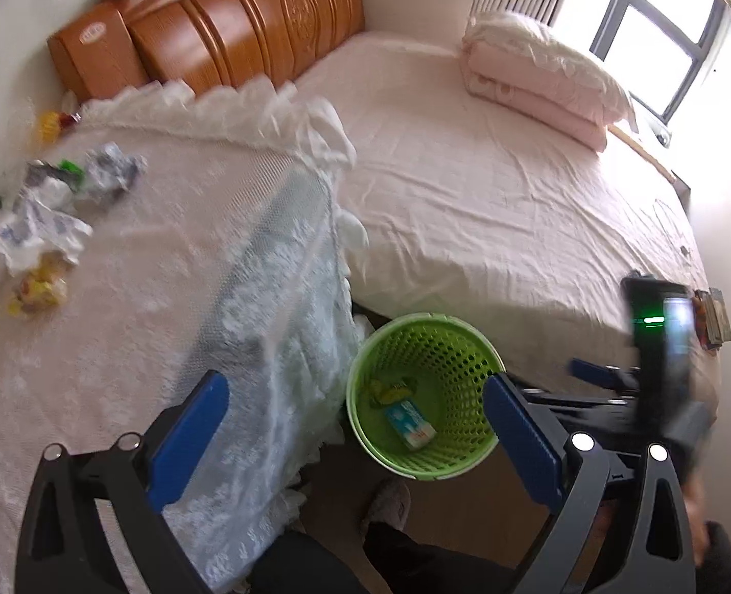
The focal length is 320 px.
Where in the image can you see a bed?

[489, 205]

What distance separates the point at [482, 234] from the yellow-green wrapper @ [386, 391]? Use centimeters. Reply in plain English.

Taking depth into account, the point at [482, 234] and the yellow-green wrapper @ [386, 391] are 41.2 cm apart.

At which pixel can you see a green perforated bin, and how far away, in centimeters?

[463, 348], 55.5 cm

